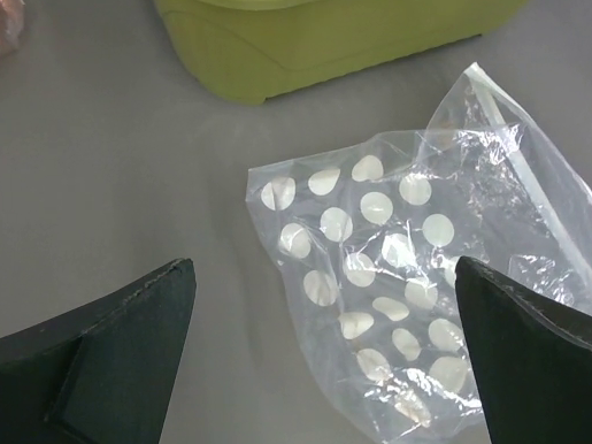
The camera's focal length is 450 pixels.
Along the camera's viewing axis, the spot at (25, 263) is 34.9 cm out.
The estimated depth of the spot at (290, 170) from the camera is 34.1 cm.
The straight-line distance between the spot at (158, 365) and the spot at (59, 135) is 31.9 cm.
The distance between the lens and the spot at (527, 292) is 11.3 cm.
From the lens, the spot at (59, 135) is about 37.5 cm away.
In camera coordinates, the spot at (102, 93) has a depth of 38.7 cm.
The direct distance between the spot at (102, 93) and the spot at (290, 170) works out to 18.1 cm.
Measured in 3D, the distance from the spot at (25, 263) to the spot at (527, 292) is 35.5 cm.
